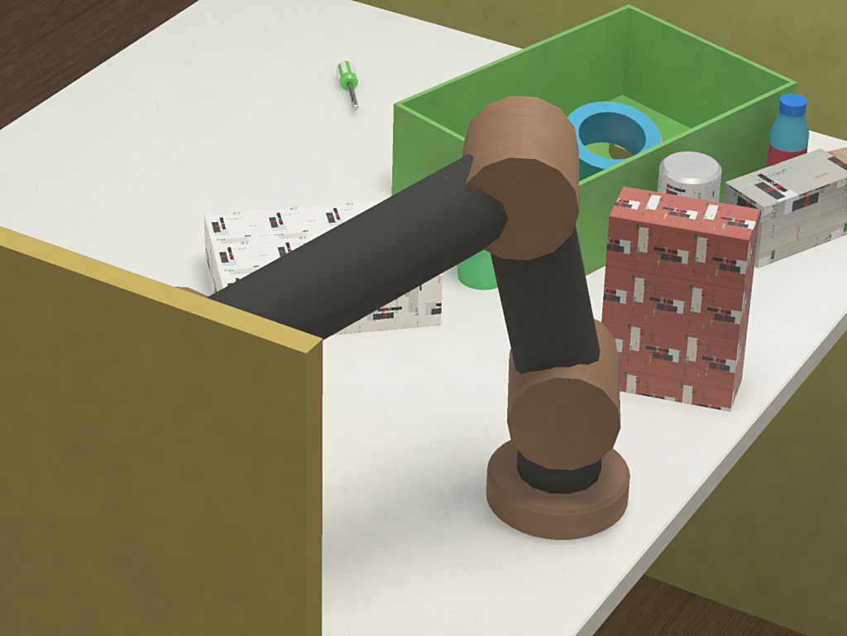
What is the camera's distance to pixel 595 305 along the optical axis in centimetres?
274.7

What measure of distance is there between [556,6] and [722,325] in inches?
38.40

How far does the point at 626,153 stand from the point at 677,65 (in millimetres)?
140

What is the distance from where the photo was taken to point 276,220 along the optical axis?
9.042 feet

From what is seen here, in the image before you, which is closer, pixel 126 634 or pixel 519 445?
pixel 126 634

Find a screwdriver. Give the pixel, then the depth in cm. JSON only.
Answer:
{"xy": [348, 80], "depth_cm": 312.6}

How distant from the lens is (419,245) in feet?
7.198

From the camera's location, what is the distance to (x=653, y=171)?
280.4 centimetres

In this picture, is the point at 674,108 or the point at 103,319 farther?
the point at 674,108

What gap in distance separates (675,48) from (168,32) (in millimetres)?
653

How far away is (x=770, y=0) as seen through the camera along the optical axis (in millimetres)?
3240

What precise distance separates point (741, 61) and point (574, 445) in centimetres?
77.1

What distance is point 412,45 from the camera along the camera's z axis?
3244 millimetres

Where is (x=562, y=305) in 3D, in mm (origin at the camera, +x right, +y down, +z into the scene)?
(124, -11, 2302)

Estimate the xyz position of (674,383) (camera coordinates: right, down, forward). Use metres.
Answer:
(0.251, 0.065, 2.589)

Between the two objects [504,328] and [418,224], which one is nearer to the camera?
[418,224]

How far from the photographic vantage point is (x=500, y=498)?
241.4cm

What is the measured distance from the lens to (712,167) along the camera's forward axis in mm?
2754
